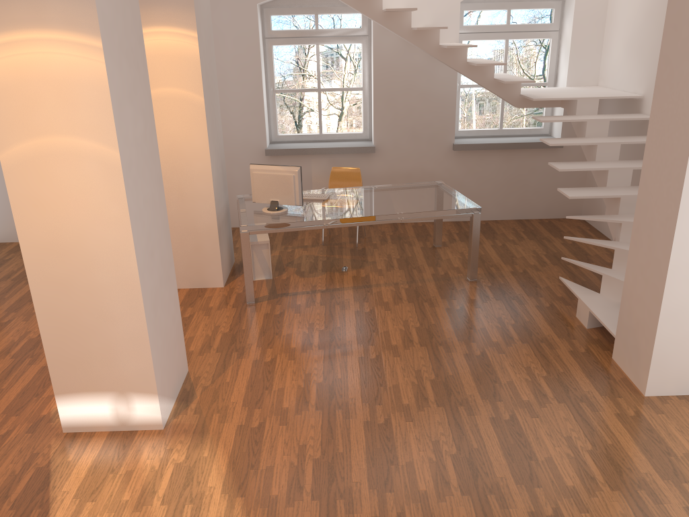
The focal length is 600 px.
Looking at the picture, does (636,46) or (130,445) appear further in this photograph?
(636,46)

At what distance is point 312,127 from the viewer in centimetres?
928

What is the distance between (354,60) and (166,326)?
6.22 meters

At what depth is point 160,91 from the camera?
5.18 metres

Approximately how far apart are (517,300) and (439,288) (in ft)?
2.41

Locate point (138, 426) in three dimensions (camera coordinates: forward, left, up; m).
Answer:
(3.75, 1.29, -1.06)

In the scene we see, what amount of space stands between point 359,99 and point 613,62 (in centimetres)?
372

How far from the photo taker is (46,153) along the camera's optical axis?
3.13 meters

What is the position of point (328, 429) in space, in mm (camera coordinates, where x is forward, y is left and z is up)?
(3723, 103, -1069)

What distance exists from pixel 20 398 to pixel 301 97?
6256 millimetres

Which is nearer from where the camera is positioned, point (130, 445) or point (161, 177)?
point (130, 445)

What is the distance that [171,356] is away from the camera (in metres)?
3.98

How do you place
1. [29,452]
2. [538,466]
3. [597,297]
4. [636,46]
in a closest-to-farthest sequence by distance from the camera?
1. [538,466]
2. [29,452]
3. [597,297]
4. [636,46]

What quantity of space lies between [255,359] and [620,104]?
16.0 feet

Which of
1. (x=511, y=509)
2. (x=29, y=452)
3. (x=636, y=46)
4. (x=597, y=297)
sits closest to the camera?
(x=511, y=509)

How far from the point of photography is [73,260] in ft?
11.0

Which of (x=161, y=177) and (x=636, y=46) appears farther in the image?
(x=636, y=46)

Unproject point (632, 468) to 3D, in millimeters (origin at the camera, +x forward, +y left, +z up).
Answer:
(3340, -1610, -1173)

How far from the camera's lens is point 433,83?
705 cm

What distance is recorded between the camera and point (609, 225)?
542 cm

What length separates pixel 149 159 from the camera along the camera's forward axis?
12.0 feet

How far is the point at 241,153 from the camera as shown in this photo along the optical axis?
7302mm

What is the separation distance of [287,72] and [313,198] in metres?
3.79
